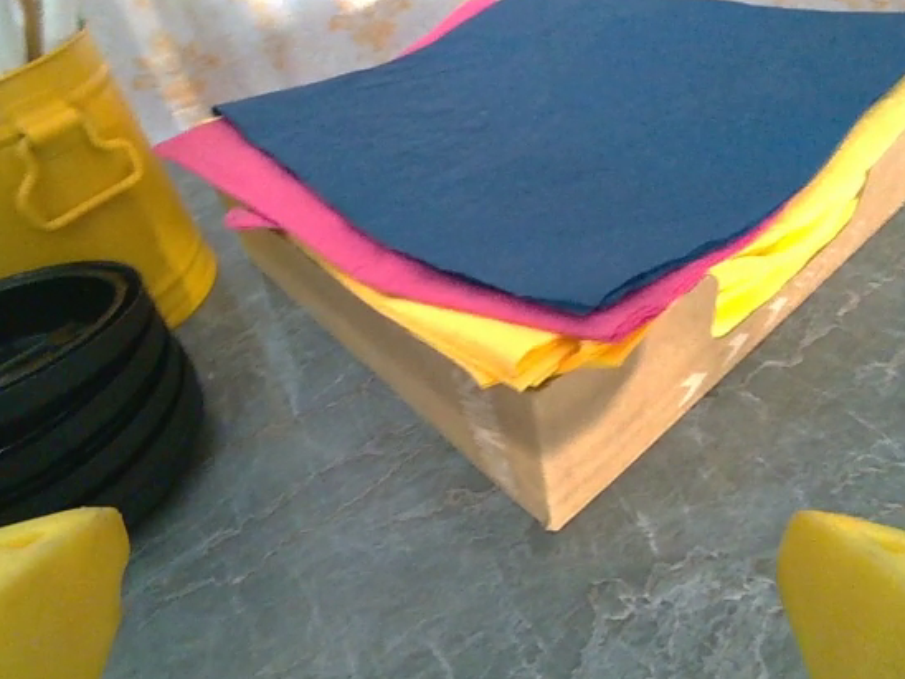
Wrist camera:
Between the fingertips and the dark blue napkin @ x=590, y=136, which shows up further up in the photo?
In the photo, the dark blue napkin @ x=590, y=136 appears further up.

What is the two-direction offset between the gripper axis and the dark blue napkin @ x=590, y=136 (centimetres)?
It's 4.4 cm to the right and 2.9 cm up.

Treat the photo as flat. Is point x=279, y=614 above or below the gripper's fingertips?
Point x=279, y=614 appears below the gripper's fingertips in the photo.

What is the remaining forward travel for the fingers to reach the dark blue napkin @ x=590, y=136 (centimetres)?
14.2 cm more.

